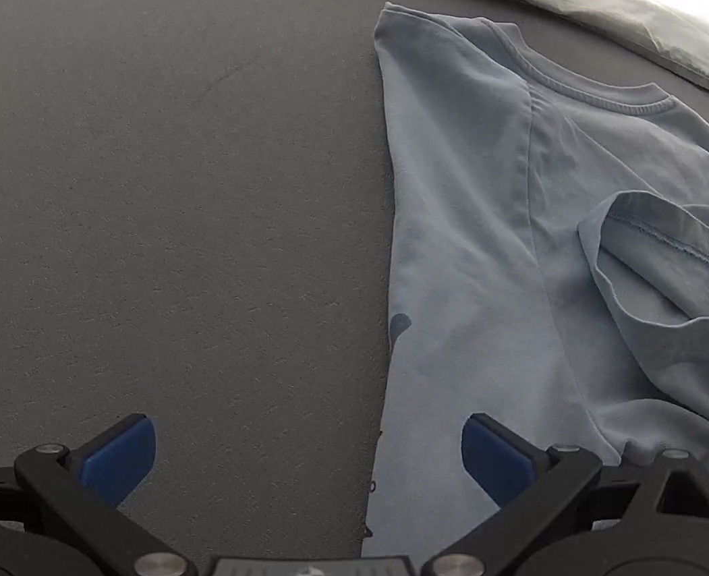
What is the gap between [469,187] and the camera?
241 millimetres

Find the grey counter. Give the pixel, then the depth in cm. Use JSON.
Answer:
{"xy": [107, 215], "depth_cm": 20.6}

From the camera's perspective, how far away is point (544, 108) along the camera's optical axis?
0.811 feet

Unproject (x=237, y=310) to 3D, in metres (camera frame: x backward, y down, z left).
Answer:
(-0.198, 0.009, 0.047)

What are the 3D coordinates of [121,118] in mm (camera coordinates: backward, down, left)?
(-232, -89, 119)

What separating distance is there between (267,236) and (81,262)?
0.271 ft

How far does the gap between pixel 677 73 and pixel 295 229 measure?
0.407 meters

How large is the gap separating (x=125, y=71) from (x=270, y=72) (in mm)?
83

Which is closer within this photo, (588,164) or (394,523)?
(394,523)

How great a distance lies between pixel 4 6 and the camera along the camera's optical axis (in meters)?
0.265

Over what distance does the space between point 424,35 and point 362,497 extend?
235 millimetres

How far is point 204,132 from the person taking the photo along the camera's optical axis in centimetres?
23.5

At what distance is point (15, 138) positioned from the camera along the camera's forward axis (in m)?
0.216

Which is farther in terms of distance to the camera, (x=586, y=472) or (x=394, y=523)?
(x=394, y=523)

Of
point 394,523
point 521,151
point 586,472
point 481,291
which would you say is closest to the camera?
point 586,472

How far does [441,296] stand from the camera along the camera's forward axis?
201 mm

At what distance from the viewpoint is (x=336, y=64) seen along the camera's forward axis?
10.80 inches

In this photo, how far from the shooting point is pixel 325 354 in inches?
7.77
